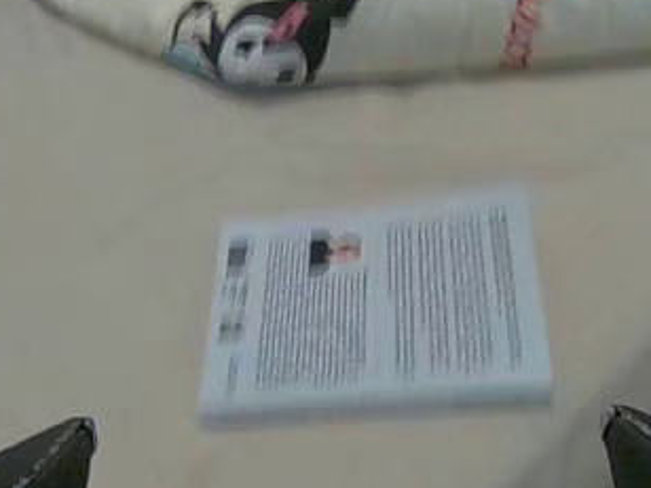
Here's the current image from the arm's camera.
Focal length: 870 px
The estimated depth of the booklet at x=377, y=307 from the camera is 52.4 cm.
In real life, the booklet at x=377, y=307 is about 19.8 cm long.
